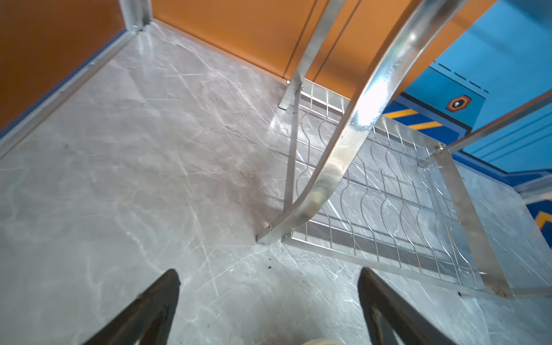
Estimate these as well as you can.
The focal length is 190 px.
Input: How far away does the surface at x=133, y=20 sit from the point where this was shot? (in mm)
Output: 405 millimetres, roughly.
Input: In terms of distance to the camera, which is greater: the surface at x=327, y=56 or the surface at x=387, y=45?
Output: The surface at x=327, y=56.
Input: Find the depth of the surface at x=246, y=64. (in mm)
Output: Around 437 millimetres.
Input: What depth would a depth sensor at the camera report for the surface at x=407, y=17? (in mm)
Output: It's 96 millimetres away.
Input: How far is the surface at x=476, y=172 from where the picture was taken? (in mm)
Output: Estimated at 566 millimetres.
